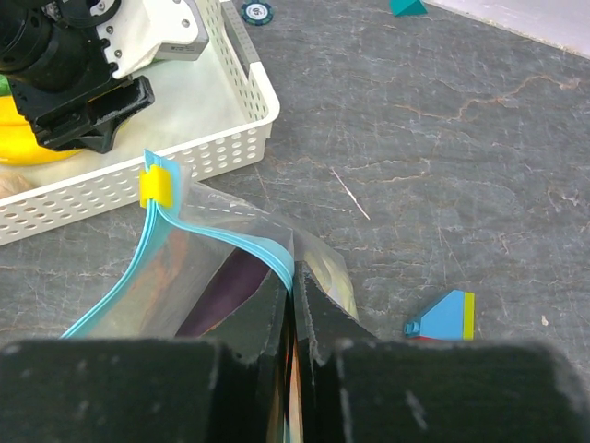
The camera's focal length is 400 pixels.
Input: The point at [377, 408] nearer to the lens than the point at [24, 233]?
A. Yes B. No
Output: A.
Input: How far is the point at [211, 49] from me, looking through this camera?
A. 1534 mm B. 461 mm C. 841 mm D. 253 mm
Output: B.
Input: What's the 3D distance the point at [24, 233] to the point at [365, 173]?
A. 177 mm B. 629 mm C. 333 mm D. 1187 mm
Output: C.
